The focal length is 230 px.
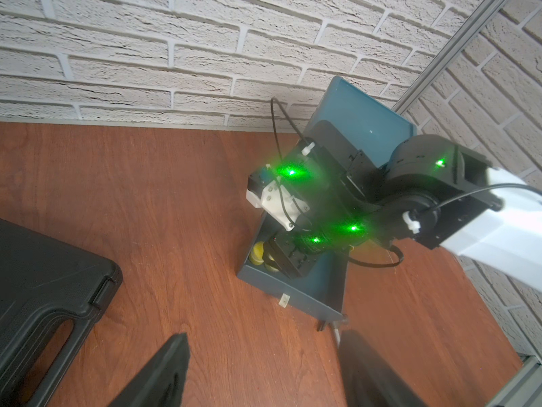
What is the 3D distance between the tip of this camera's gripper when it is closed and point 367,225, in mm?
173

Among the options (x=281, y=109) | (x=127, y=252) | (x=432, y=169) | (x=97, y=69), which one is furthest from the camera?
(x=281, y=109)

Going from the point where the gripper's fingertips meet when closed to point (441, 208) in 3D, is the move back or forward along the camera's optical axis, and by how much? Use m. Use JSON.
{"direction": "forward", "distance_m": 0.107}

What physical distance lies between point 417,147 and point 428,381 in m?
0.466

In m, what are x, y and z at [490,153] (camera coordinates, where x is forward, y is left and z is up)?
(0.598, -0.560, 0.118)

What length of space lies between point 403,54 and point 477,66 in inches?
7.28

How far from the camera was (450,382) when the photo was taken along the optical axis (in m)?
0.451

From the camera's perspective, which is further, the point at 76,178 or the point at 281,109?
the point at 281,109

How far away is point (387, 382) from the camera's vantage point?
6.4 cm

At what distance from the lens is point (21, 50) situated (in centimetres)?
36.8

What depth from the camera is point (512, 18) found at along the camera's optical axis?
55.0 centimetres

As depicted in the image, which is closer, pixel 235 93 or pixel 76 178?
pixel 76 178

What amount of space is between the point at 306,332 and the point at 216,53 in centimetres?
53.6

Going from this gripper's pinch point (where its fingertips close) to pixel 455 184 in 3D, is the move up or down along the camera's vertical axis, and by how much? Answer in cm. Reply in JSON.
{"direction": "up", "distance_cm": 6.7}

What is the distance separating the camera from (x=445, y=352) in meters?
0.481

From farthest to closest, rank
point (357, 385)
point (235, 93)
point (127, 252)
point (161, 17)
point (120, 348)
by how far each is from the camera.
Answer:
point (235, 93), point (161, 17), point (127, 252), point (120, 348), point (357, 385)

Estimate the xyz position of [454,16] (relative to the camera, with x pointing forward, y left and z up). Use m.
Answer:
(0.585, -0.454, 0.433)

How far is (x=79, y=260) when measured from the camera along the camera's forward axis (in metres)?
0.287

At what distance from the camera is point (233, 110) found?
0.592 metres

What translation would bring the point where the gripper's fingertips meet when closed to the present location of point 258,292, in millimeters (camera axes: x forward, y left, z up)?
(316, 20, -99)

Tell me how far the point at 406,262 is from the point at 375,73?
1.586 feet

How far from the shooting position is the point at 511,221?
0.192 metres

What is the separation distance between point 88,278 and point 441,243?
0.403m

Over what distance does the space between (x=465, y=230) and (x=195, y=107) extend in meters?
0.546

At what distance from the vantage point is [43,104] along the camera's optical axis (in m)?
0.437

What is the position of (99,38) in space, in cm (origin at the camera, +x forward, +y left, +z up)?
(38.7, 29.3, 26.3)

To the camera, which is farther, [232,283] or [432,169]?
[232,283]
